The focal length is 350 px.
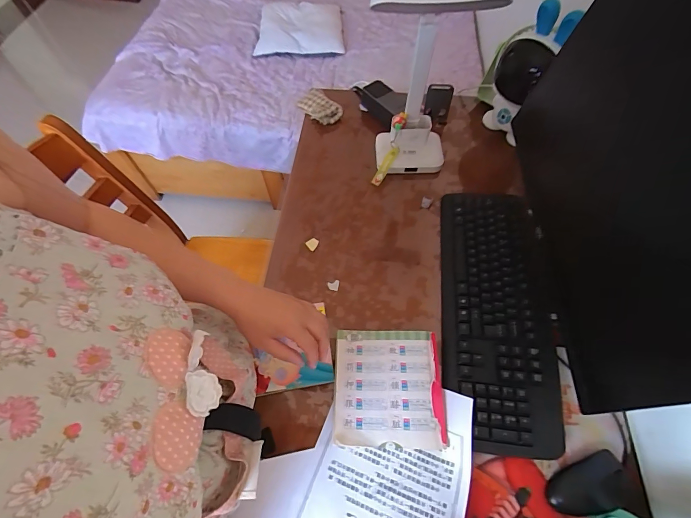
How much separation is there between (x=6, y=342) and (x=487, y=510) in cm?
54.3

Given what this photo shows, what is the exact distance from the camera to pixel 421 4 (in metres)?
0.446

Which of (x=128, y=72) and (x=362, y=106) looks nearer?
(x=362, y=106)

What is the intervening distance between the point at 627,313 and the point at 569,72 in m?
0.537

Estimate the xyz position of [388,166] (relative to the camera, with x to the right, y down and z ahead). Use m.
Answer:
(0.090, -0.195, 0.730)

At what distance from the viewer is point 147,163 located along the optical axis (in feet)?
5.290

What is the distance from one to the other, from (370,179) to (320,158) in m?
0.141

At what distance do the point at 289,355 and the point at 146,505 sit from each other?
0.239 m

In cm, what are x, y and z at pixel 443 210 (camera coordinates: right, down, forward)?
(19.4, -9.6, 68.6)

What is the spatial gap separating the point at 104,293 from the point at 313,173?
57.5cm

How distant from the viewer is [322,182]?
0.746 m

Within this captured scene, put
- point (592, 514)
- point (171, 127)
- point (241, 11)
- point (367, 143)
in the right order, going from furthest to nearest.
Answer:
point (241, 11) > point (171, 127) > point (367, 143) > point (592, 514)

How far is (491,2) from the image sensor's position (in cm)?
42.5

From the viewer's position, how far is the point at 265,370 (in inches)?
21.25

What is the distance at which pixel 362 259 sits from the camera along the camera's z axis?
0.653 meters

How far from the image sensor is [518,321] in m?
0.546

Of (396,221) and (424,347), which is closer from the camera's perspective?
(424,347)

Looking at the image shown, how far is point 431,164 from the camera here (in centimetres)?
73.1

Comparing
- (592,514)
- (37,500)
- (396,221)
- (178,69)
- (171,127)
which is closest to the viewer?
(37,500)

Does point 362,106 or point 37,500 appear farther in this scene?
point 362,106

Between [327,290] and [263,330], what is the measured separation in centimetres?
21.7

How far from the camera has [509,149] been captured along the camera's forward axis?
2.630 feet

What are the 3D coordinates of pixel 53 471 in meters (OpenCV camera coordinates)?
(-0.141, 0.103, 0.168)
